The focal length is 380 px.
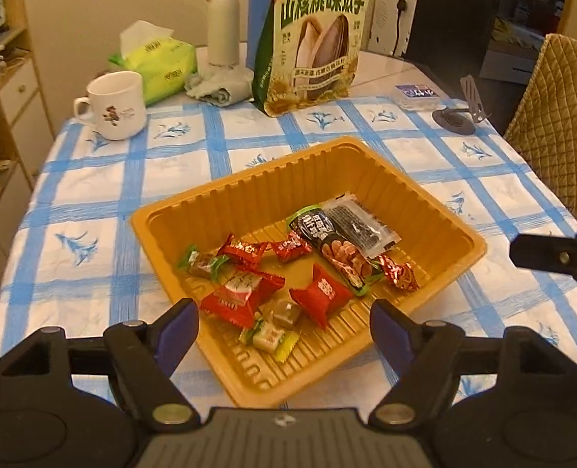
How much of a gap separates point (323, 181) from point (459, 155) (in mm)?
273

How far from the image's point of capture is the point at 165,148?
19.97 inches

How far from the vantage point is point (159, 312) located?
0.334m

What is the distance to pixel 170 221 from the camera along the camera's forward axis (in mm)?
347

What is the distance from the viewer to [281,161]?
0.399m

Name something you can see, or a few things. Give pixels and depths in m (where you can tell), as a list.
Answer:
- white mug [114, 105]: 0.468 m
- white flask [223, 21]: 0.653 m
- large sunflower seed bag [318, 39]: 0.528 m
- small box [419, 95]: 0.639 m
- phone stand [463, 105]
- orange plastic tray [442, 217]: 0.363 m

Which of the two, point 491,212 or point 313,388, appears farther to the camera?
point 491,212

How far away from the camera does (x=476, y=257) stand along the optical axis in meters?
0.322

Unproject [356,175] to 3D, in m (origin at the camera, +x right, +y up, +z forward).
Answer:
(0.080, 0.069, 0.440)

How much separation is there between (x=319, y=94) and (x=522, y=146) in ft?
2.275

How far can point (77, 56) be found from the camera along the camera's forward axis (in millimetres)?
1065

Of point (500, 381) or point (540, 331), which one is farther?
point (540, 331)

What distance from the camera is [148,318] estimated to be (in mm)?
328

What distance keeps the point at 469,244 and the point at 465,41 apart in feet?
3.034

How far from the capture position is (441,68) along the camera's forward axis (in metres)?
1.012

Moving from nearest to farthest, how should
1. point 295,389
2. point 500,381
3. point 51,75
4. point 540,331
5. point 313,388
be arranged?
1. point 500,381
2. point 295,389
3. point 313,388
4. point 540,331
5. point 51,75

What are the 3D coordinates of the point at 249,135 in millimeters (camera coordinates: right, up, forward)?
(-58, 144, 543)
